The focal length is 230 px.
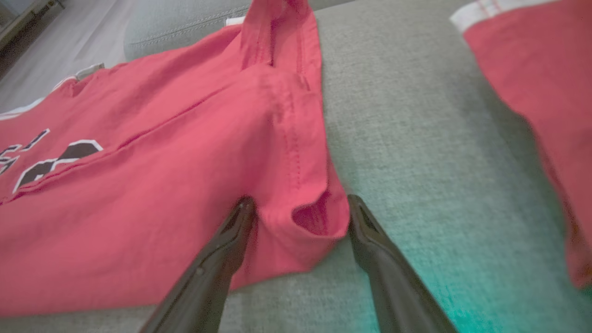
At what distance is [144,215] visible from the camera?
3.92 inches

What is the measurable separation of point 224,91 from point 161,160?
47 millimetres

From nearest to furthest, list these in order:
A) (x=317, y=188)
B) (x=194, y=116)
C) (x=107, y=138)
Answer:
1. (x=317, y=188)
2. (x=194, y=116)
3. (x=107, y=138)

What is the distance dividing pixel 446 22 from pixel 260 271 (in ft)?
0.642

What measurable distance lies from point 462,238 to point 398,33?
0.467 feet

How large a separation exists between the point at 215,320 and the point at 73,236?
95 mm

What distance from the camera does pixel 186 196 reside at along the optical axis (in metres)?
0.097

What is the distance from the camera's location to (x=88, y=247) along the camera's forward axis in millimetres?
102

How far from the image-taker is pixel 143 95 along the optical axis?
16.8 cm

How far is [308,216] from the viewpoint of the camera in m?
0.094

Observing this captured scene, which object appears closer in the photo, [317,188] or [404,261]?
[404,261]

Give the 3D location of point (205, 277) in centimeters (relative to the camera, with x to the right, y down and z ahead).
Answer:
(-2.8, 2.8, 6.8)

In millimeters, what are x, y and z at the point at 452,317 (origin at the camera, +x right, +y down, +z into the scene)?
(51, 44, 73)

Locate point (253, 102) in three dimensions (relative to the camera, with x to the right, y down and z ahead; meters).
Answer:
(-0.019, -0.037, 0.101)

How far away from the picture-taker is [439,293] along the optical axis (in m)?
0.077

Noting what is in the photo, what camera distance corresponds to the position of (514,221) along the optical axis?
8.3 cm

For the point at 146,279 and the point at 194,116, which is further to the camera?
the point at 194,116

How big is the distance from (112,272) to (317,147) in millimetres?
104

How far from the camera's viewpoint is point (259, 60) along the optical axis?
154 millimetres

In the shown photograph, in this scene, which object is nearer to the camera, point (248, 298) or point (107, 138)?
point (248, 298)

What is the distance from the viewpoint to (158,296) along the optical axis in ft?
0.308

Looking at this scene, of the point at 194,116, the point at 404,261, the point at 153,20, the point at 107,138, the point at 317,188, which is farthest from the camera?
the point at 153,20
